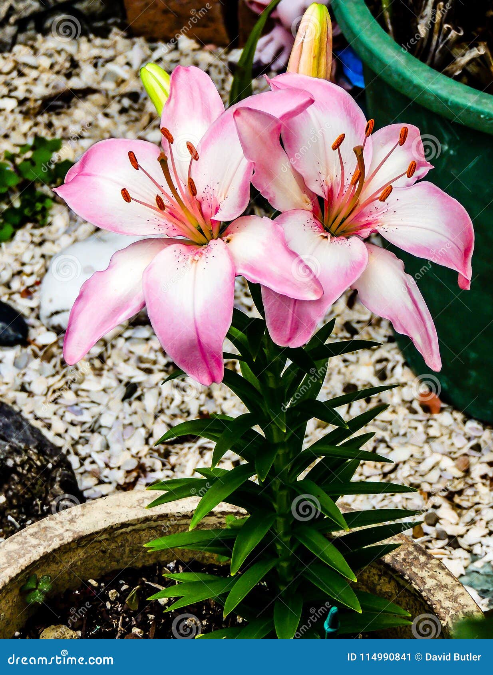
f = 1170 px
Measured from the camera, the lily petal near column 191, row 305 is 564 mm away.
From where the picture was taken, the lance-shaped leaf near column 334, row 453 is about 724 mm away.
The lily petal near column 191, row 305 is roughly 41 mm across.
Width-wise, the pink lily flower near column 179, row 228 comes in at 139 mm.
